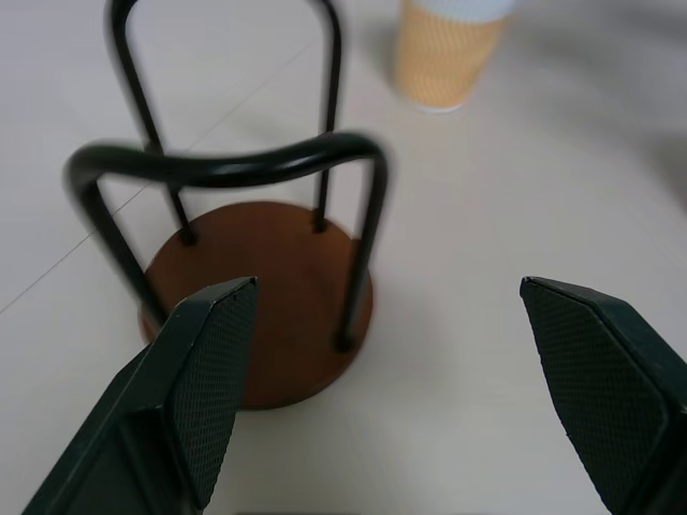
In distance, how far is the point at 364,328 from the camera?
19.7 centimetres

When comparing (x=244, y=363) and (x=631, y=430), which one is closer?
(x=631, y=430)

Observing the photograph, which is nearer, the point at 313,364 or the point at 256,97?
the point at 313,364

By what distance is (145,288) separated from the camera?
0.122m

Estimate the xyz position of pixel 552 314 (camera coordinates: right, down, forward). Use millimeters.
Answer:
(44, 12, 89)

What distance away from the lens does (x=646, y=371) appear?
0.063 meters

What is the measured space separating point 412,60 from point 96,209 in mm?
233

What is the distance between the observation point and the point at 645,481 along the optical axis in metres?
0.063

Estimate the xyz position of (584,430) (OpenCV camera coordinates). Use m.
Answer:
(0.044, 0.032, 0.076)

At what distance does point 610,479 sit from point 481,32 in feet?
0.823

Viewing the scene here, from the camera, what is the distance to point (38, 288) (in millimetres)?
200

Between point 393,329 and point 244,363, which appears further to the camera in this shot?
point 393,329

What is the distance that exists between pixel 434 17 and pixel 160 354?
248mm

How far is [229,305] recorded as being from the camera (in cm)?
8.4

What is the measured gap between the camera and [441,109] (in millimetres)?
301

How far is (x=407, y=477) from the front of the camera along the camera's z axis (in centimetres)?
16.7

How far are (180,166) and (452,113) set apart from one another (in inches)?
10.72
